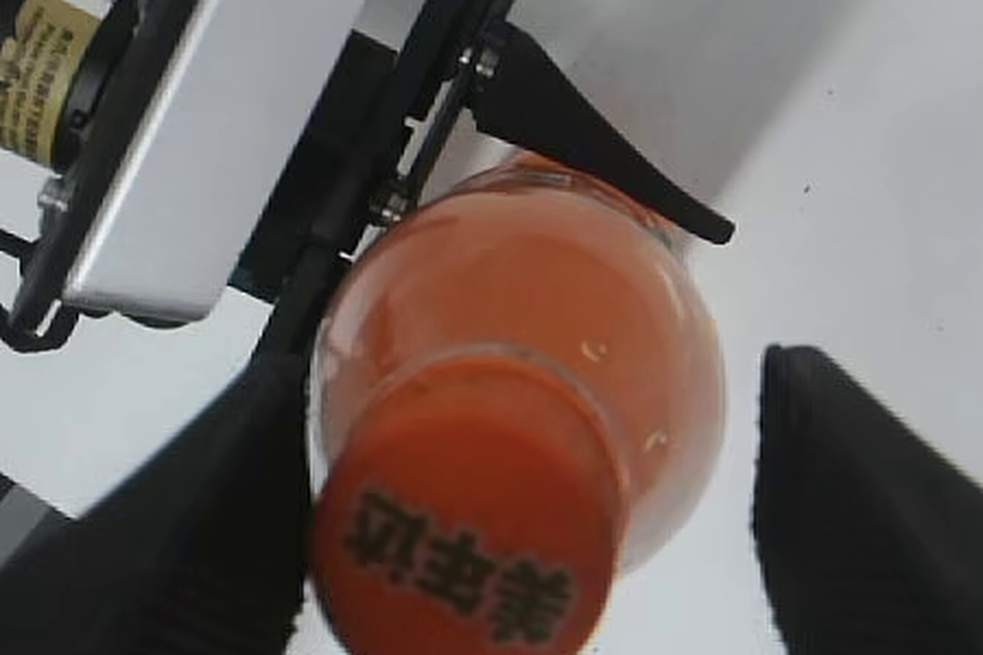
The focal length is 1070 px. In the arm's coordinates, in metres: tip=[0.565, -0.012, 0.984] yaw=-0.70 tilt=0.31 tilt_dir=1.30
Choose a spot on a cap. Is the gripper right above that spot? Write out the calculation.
Cap: at (466, 557)
Spot straight below the gripper: (536, 435)
Error right in the image: about -0.005 m
Error up in the image: about -0.005 m
Image right, in the arm's axes = (cos(yaw), sin(yaw)) = (cos(-0.70), sin(-0.70)) = (0.765, -0.644)
Image up, in the arm's axes = (-sin(yaw), cos(yaw)) = (0.644, 0.765)
Move = error right * image right + error up * image up = -0.005 * (0.765, -0.644) + (-0.005) * (0.644, 0.765) = (-0.007, -0.001) m
New position = tip + move = (0.565, -0.012) + (-0.007, -0.001) = (0.558, -0.013) m
Length of the move = sqrt((-0.007)^2 + (-0.001)^2) = 0.007 m
Lined up (within 0.02 m)? 0.007 < 0.02, so yes
